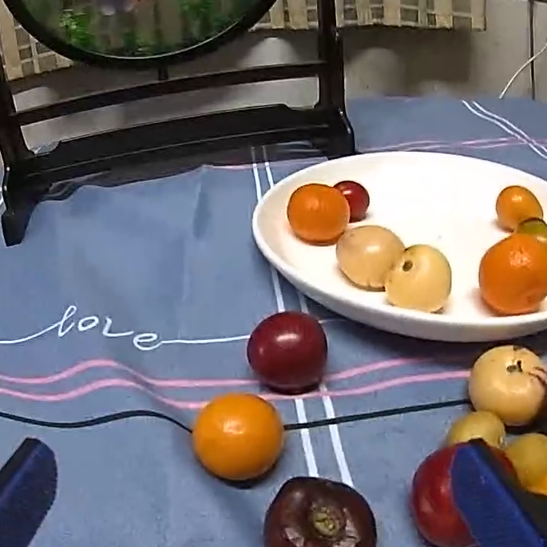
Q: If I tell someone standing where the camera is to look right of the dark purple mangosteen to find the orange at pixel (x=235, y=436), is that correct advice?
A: no
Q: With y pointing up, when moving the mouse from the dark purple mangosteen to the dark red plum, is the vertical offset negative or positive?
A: positive
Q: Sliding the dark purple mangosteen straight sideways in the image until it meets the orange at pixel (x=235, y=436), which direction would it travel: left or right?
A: left
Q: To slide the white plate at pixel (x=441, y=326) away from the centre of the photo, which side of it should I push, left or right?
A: left
